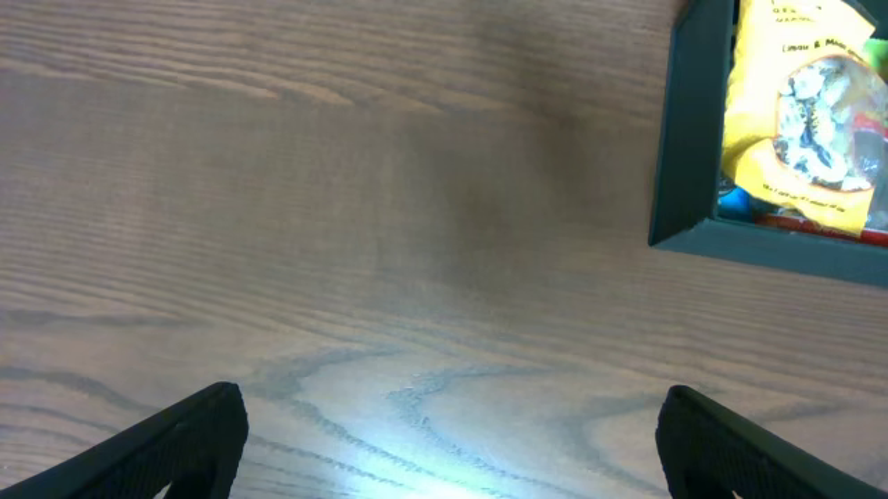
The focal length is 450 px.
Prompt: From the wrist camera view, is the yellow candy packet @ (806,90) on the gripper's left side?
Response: No

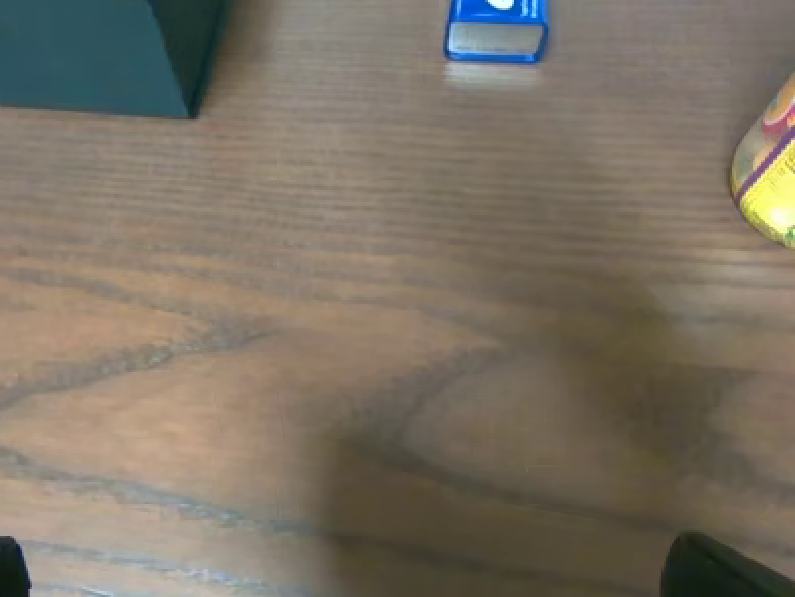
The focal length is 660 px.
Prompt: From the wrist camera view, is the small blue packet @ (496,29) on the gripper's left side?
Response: No

